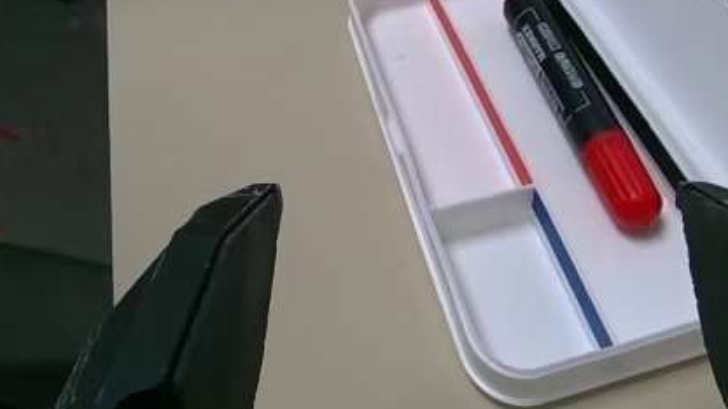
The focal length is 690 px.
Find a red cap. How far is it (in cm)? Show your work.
Position in the image: (609, 159)
Edge pixels: (599, 193), (645, 168)
Apparent size = √((645 − 599)² + (193 − 168)²) = 52 px
Real size ≈ 1.7 cm
Depth = focal length × real size / apparent size = 690 × 1.7 / 52 = 22.6 cm
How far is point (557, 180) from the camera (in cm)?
23.4
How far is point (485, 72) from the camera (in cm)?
27.4
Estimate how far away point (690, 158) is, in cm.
22.7
